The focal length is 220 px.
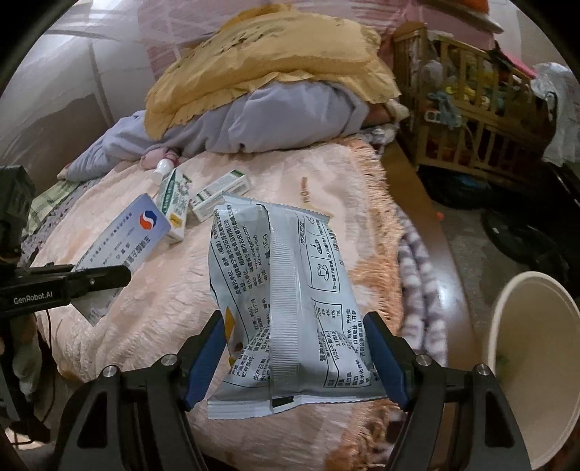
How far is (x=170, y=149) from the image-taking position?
1.699 feet

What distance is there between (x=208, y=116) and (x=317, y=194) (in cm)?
33.6

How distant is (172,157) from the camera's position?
486mm

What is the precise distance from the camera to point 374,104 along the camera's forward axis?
35.1 cm

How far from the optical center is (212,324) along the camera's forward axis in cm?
9.7

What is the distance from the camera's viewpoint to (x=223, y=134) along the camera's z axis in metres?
0.42

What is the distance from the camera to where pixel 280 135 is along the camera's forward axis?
36.2cm

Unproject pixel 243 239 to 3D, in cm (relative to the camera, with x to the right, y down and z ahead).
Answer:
(-2.4, -0.9, 11.0)

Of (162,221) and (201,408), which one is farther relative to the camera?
(162,221)

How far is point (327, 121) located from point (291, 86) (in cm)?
9.4

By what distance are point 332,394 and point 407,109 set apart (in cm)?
53.1

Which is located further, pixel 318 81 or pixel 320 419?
pixel 318 81

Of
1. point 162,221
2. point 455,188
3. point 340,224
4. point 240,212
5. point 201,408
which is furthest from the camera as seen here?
point 455,188

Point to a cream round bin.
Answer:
(533, 366)

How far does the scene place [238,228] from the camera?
11.2cm

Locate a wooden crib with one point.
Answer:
(471, 109)

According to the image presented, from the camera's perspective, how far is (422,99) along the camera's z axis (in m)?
0.59

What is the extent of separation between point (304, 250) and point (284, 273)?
0.02 metres

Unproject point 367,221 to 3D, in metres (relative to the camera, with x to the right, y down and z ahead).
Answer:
(0.087, -0.040, 0.245)

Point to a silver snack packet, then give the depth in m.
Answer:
(286,297), 0.084 m
